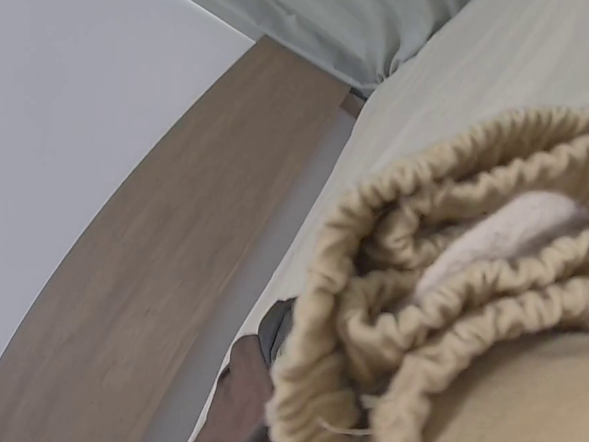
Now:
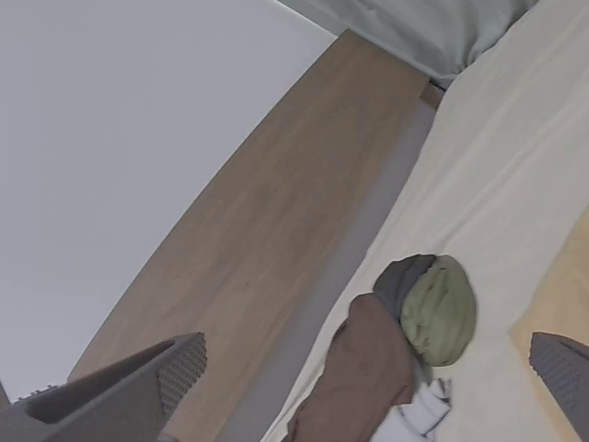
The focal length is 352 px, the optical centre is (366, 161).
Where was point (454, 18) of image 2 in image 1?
[375, 25]
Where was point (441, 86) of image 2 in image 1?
[362, 95]
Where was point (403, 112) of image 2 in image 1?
[321, 122]
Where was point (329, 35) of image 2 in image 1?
[247, 39]
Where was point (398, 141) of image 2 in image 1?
[314, 154]
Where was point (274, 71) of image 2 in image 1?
[185, 79]
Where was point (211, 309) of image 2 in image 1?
[111, 338]
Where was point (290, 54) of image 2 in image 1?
[204, 60]
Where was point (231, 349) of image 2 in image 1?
[133, 380]
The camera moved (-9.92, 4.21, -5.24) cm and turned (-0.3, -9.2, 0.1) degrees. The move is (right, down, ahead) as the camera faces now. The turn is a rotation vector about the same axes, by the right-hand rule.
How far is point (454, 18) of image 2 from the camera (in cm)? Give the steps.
Match in image 1: (375, 25)
Lens distortion: too large to triangulate
Estimated depth ≈ 114.3 cm
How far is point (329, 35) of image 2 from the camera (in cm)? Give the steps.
Match in image 1: (247, 39)
Lens distortion: too large to triangulate
Estimated depth ≈ 140.4 cm
